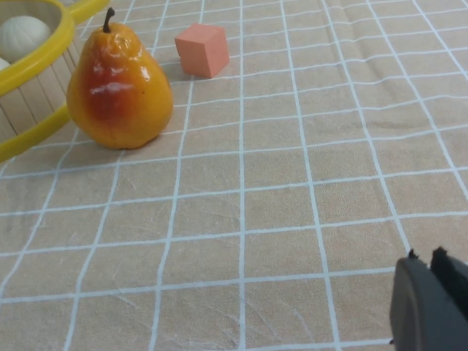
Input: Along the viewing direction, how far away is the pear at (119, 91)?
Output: The depth is 0.33m.
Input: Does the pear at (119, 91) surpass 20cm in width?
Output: Nope.
